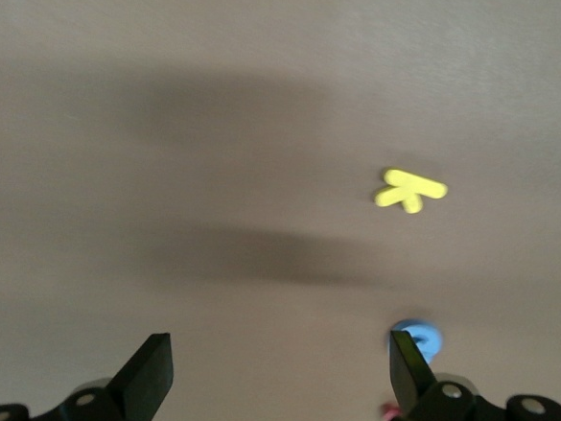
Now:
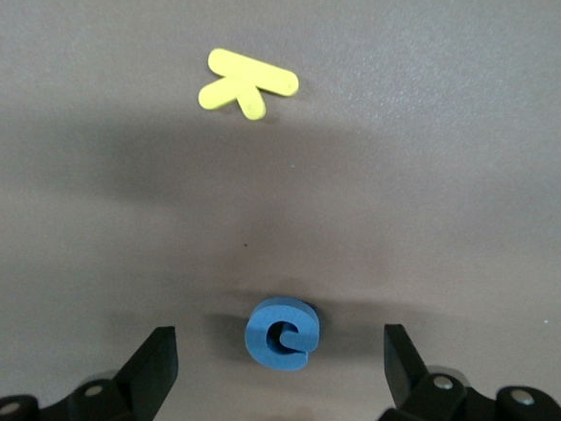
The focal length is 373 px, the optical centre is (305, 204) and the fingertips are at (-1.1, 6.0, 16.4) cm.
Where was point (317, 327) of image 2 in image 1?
[440, 340]
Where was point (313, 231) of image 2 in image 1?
[443, 280]
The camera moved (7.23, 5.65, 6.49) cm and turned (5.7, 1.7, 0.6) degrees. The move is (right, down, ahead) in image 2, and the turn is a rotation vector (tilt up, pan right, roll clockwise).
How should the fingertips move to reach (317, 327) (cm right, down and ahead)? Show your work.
Same point in image 1: (440, 340)
Lens distortion: small
With the camera's turn undone = (440, 340) rotated by (-5.7, -1.7, -0.6) degrees = (435, 381)
Disparity in x = 435 - 317 = 118 px
Pixels from centre = 435 - 305 = 130 px
Depth = (focal length · move right - pixels from centre · move ahead) / disparity = (373 · 7.23 - 130 · 6.49) / 118 = (2696.79 - 843.7) / 118 = 1853.09 / 118 = 15.7 cm
Right of the camera = (x - centre x) · depth / focal length = (317 - 305) · 15.7 / 373 = 0.5 cm
Down from the camera = (y - centre y) · depth / focal length = (327 - 204) · 15.7 / 373 = 5.2 cm
From the fingertips = (right, down, depth) - fingertips = (0.5, 5.2, 15.7) - (-1.1, 6.0, 16.4) = (1.6, -0.8, -0.7) cm
Would the fingertips close on that exact spot? yes
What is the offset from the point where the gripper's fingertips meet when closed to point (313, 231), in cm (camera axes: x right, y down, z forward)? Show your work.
Same point in image 1: (443, 280)
Lens distortion: small
With the camera's turn undone = (443, 280) rotated by (-5.7, -1.7, -0.6) degrees = (435, 317)
Disparity in x = 435 - 313 = 122 px
Pixels from centre = 435 - 305 = 130 px
Depth = (focal length · move right - pixels from centre · move ahead) / disparity = (373 · 7.23 - 130 · 6.49) / 122 = (2696.79 - 843.7) / 122 = 1853.09 / 122 = 15.2 cm
Right of the camera = (x - centre x) · depth / focal length = (313 - 305) · 15.2 / 373 = 0.3 cm
Down from the camera = (y - centre y) · depth / focal length = (231 - 204) · 15.2 / 373 = 1.1 cm
From the fingertips = (right, down, depth) - fingertips = (0.3, 1.1, 15.2) - (-1.1, 6.0, 16.4) = (1.4, -4.9, -1.2) cm
Would the fingertips close on that exact spot? no
